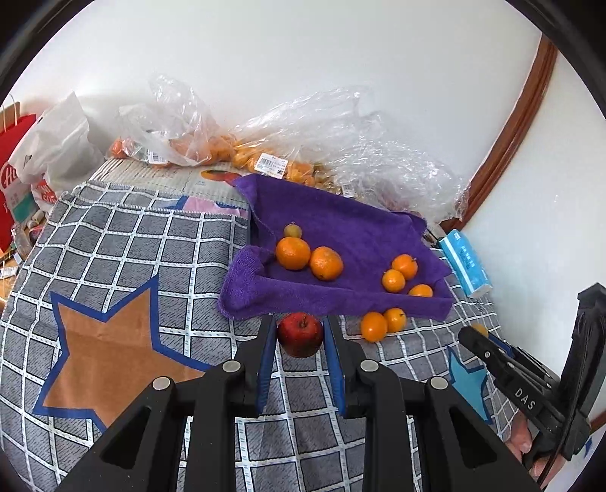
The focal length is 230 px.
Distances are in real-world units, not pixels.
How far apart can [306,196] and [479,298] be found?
1.565 ft

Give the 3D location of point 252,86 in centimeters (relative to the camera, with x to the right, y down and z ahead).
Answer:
(-9.3, -35.5, 36.0)

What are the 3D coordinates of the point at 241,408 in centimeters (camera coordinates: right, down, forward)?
(-1.9, 4.8, 6.5)

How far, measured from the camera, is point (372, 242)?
1.248ft

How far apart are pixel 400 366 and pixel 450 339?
0.446ft

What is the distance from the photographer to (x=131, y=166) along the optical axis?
0.298 meters

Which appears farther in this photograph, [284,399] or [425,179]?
[425,179]

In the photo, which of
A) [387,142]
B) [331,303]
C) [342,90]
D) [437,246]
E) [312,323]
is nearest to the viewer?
[312,323]

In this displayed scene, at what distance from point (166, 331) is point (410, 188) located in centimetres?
47.1

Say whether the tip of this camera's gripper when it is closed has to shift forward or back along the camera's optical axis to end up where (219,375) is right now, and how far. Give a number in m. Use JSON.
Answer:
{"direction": "back", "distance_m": 0.060}

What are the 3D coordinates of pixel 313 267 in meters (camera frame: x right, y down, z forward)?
(0.016, 0.005, 0.269)

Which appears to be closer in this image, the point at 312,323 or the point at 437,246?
the point at 312,323

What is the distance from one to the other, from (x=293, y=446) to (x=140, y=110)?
1.324 feet

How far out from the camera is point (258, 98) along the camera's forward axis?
38.3cm

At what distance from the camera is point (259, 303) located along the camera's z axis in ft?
0.708

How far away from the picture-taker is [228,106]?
38.3 cm

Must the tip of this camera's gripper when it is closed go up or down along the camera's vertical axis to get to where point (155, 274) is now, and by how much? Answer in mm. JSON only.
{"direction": "up", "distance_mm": 23}

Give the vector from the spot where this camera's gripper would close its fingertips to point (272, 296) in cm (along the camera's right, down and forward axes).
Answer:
(-2.4, -0.3, 8.6)

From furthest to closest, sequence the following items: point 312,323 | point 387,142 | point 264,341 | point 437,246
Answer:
point 437,246 → point 387,142 → point 312,323 → point 264,341

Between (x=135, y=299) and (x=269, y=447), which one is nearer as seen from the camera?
(x=269, y=447)

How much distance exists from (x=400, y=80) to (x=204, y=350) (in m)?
0.609

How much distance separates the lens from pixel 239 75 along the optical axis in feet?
1.108

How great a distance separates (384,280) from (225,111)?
0.441 m

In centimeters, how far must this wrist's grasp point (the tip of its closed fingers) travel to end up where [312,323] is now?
1.6

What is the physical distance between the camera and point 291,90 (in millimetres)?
380

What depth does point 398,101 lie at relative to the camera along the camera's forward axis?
1.336ft

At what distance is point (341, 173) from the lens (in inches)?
16.20
